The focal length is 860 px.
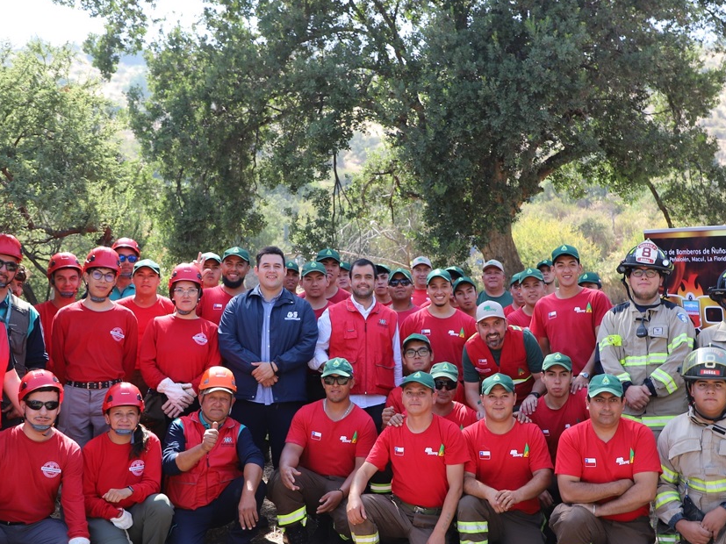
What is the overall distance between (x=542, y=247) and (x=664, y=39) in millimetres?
15129

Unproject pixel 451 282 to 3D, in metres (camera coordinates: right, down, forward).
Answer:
(0.75, 0.09, 7.16)

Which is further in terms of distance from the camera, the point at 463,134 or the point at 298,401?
the point at 463,134

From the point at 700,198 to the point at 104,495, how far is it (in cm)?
1226

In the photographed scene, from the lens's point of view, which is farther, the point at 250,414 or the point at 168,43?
the point at 168,43

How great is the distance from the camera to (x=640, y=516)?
5376mm

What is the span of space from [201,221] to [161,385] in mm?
8647

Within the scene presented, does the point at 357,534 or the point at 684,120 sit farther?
the point at 684,120

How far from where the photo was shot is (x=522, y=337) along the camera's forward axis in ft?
21.2

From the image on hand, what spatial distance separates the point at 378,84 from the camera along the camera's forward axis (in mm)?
13131

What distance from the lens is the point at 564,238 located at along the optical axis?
1113 inches

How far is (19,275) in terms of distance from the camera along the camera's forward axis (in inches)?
276

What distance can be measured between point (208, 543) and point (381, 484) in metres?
1.56

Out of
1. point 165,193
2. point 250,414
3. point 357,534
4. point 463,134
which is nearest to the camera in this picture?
point 357,534

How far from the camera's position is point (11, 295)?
250 inches

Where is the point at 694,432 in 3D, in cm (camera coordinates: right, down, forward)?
(205, 99, 512)

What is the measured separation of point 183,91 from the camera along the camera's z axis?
14.5m

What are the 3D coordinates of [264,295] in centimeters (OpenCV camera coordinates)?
(-77, 19, 680)

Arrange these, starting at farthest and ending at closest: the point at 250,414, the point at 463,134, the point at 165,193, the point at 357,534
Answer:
the point at 165,193, the point at 463,134, the point at 250,414, the point at 357,534

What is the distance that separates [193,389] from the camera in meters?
6.57

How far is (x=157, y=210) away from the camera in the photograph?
1558 cm

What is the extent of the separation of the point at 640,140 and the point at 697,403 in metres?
8.60

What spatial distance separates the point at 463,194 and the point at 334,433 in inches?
304
